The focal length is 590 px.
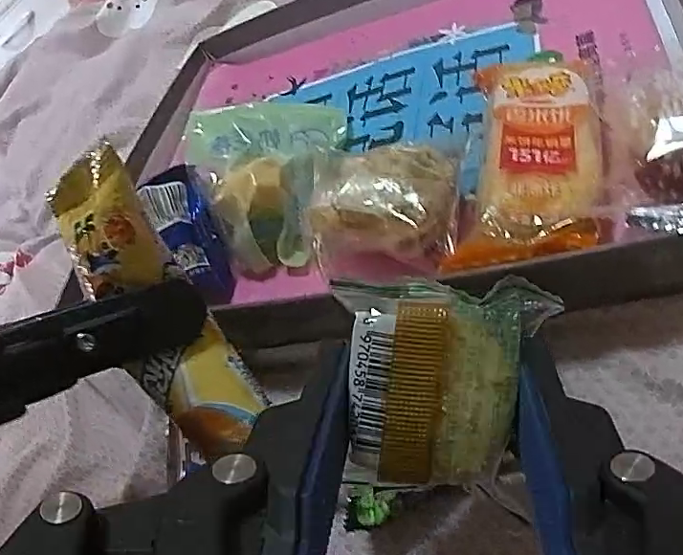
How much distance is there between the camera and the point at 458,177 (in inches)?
7.87

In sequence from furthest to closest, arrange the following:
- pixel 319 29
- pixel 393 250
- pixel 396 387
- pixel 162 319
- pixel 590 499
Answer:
pixel 319 29, pixel 393 250, pixel 162 319, pixel 396 387, pixel 590 499

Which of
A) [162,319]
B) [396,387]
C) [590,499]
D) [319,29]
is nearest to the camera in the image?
[590,499]

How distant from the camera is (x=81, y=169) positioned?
0.534 ft

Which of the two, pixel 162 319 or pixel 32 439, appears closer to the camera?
pixel 162 319

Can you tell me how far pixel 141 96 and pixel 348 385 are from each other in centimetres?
37.7

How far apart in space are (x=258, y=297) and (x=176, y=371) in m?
0.084

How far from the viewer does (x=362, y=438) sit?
0.109 metres

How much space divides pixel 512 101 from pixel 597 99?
31 millimetres

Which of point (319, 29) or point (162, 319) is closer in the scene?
point (162, 319)

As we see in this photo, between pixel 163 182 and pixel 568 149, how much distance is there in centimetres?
17.3

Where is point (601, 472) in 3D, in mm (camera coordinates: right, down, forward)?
(37, 30, 77)

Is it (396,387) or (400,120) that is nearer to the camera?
(396,387)

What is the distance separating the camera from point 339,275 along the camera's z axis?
0.218 metres

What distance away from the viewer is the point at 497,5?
283mm

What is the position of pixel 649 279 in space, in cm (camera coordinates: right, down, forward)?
(8.6, 0.2, 14.9)

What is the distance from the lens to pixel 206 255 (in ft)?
0.815

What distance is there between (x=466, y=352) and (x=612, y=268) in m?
0.067

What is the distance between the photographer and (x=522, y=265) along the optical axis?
0.153 metres

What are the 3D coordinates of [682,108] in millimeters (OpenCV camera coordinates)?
(92, -45, 136)

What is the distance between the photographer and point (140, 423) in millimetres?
239

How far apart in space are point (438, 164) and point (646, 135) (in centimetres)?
7.9

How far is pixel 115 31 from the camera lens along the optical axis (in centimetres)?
59.4
